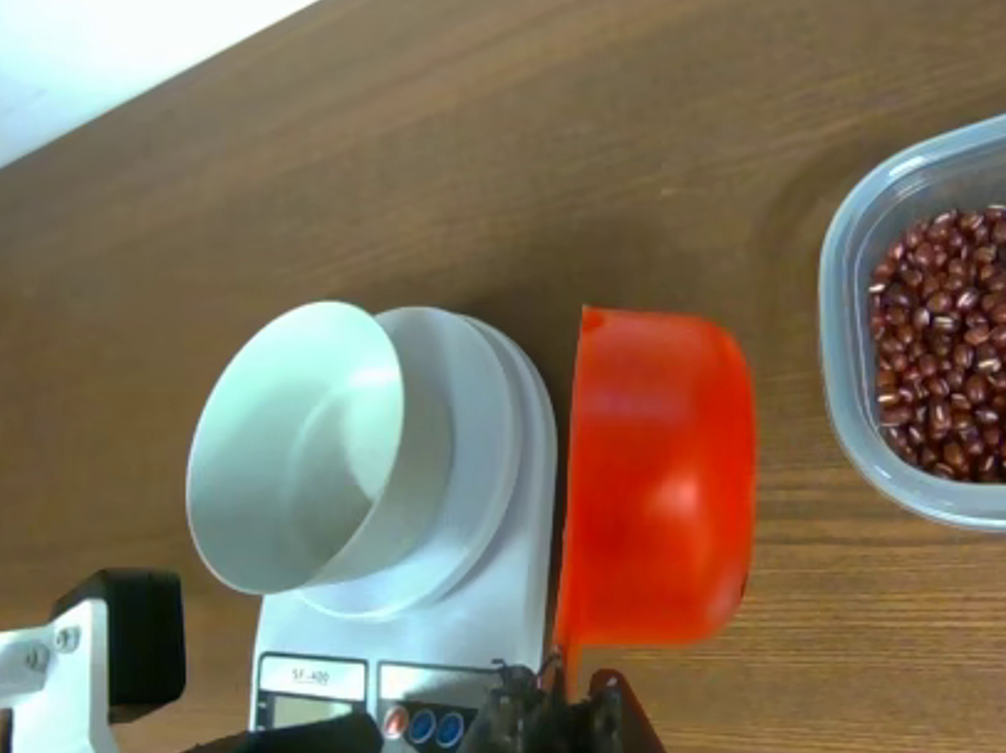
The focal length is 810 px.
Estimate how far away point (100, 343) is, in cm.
58.2
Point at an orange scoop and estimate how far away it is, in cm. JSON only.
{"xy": [657, 556], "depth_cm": 9.7}
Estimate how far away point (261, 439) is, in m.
0.364
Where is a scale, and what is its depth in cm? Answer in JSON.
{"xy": [380, 642], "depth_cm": 34.5}
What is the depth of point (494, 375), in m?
0.340
